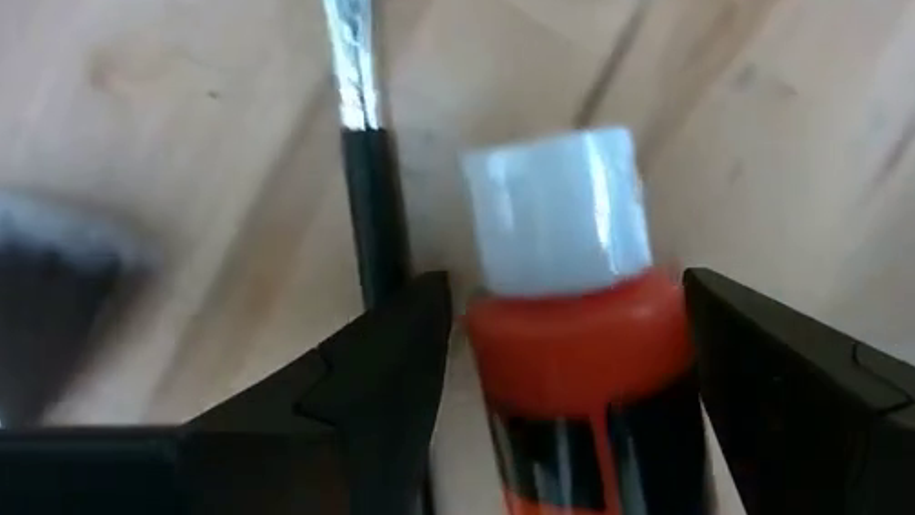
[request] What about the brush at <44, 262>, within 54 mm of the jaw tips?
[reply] no
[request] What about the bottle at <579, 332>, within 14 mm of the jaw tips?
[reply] no
